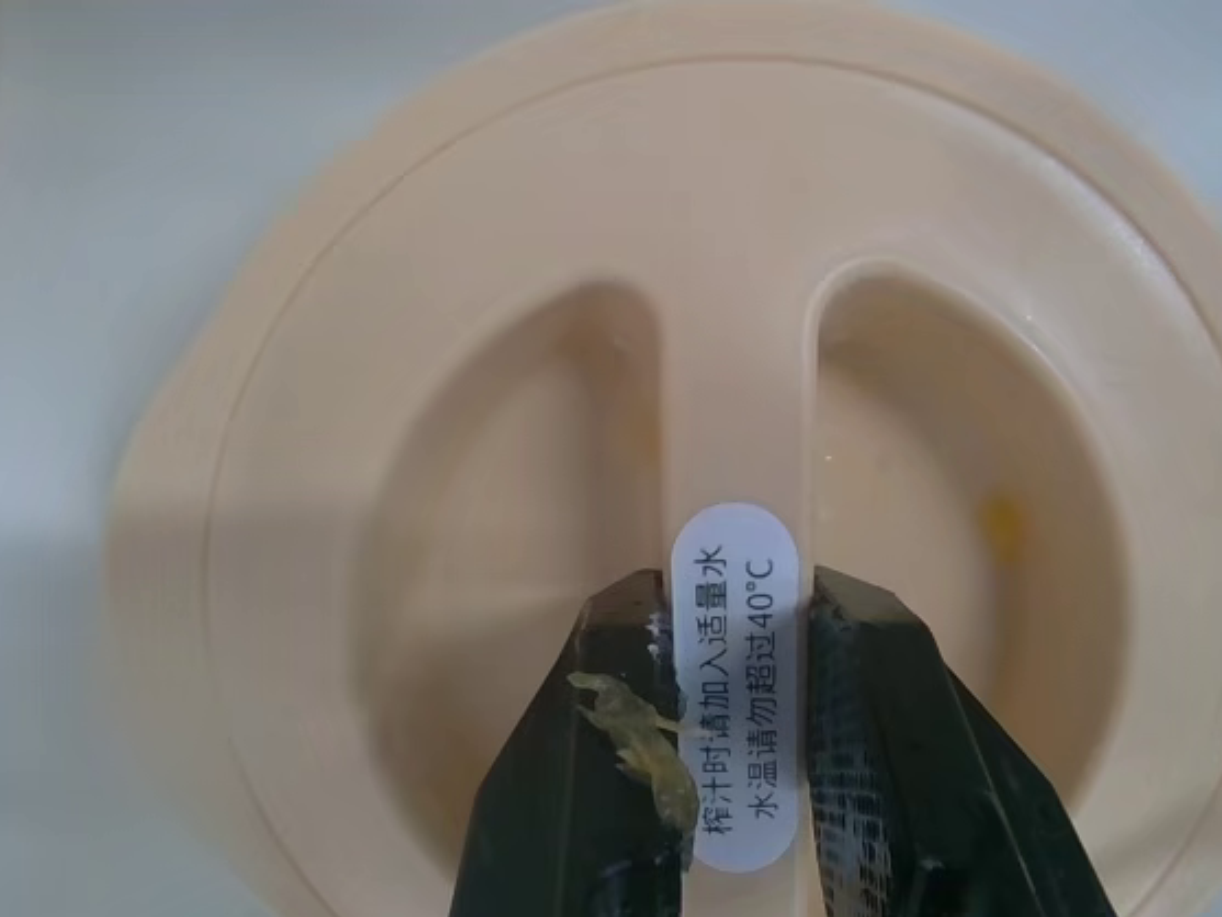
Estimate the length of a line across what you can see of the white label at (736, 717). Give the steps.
Physical size: about 4.0 cm
Endpoints: (736, 503), (736, 872)
Size in pixels = 872 - 503 = 369 px
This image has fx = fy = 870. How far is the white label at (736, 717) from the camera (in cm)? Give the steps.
Depth = focal length * physical size / size in pixels = 870 * 4.0 / 369 = 9.4 cm
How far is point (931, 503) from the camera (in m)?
0.110
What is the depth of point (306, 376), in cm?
9.3
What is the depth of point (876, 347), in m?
0.103
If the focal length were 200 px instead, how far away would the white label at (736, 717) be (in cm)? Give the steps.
Depth = focal length * physical size / size in pixels = 200 * 4.0 / 369 = 2.2 cm
